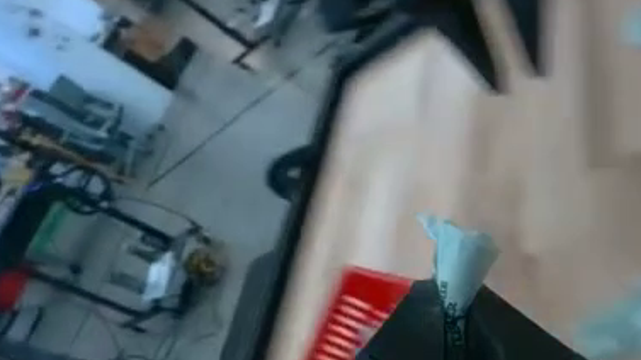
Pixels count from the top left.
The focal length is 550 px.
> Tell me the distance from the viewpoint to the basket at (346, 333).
The basket at (346, 333) sits about 36.3 centimeters away.
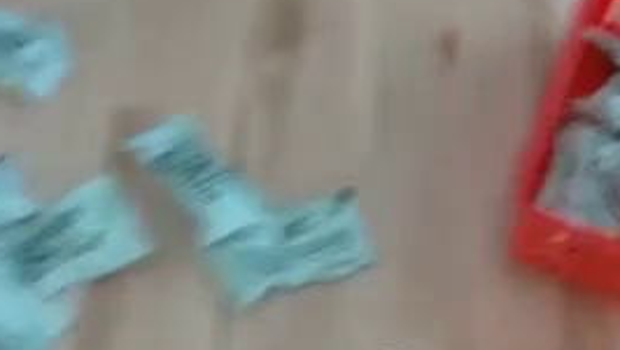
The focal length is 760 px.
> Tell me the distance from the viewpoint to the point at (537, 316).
The point at (537, 316) sits about 26.2 centimeters away.
